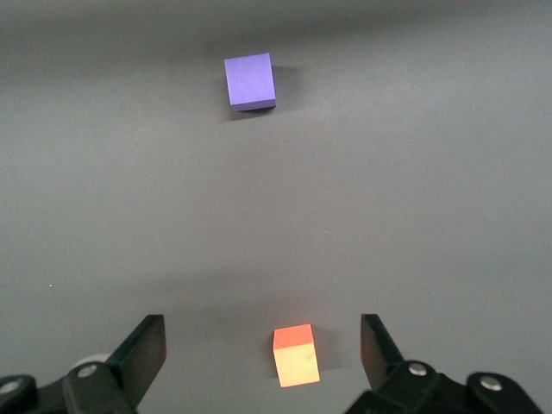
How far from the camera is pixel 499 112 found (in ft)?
1.642

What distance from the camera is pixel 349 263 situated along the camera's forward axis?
1.764ft

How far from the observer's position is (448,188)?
0.518 meters

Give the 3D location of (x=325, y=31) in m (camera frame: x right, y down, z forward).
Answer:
(0.070, -0.261, 0.490)

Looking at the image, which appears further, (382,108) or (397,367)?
(382,108)

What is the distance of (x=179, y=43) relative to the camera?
1.628 feet

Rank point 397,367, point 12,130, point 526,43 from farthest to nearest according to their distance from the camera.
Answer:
point 12,130
point 526,43
point 397,367

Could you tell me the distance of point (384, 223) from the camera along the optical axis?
1.731 ft

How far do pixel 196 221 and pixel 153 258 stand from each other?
0.095m

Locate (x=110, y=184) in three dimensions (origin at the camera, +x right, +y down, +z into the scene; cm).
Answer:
(-26.6, -3.8, 52.7)

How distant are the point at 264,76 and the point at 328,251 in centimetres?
28.0

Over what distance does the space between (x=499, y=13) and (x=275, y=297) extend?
0.545 m

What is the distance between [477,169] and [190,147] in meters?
0.446

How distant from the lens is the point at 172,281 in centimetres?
54.8

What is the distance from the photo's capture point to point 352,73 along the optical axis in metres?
0.497

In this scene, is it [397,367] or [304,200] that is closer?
[397,367]

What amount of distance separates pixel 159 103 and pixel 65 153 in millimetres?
171

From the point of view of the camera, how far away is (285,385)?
0.504 m

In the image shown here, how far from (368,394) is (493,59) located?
56.9cm

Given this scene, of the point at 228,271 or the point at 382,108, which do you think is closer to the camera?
the point at 382,108

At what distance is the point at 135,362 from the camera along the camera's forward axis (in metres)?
0.123

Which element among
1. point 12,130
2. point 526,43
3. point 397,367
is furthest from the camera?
point 12,130

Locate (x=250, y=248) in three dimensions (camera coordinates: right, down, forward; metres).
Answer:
(-0.044, 0.065, 0.537)
